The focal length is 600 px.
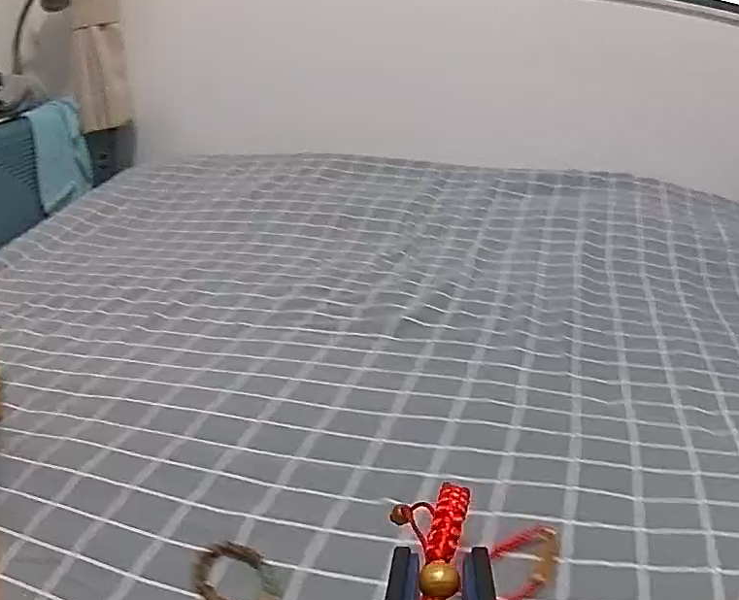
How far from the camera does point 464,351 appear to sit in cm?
59.6

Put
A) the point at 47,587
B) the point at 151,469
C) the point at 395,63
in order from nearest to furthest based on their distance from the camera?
the point at 47,587
the point at 151,469
the point at 395,63

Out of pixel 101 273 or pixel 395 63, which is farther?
pixel 395 63

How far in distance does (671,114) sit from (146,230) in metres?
0.99

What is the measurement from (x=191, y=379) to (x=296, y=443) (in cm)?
15.8

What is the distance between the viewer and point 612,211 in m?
0.97

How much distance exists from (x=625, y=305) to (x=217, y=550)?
584mm

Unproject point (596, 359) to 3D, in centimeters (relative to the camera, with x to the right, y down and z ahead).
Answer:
(23.4, 5.7, 58.6)

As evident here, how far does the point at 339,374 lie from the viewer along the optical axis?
1.830ft

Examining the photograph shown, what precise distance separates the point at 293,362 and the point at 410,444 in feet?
0.58

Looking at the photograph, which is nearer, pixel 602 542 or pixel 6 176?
pixel 602 542

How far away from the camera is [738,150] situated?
1.00 meters

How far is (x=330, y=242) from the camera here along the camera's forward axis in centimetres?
92.4

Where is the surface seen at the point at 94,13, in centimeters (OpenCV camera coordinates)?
(-63.3, -67.8, 115.3)

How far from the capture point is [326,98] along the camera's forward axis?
1216 millimetres

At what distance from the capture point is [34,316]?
72.7cm

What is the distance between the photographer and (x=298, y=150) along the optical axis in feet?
4.17

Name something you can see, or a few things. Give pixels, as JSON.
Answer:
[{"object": "brown bracelet", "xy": [235, 581]}]
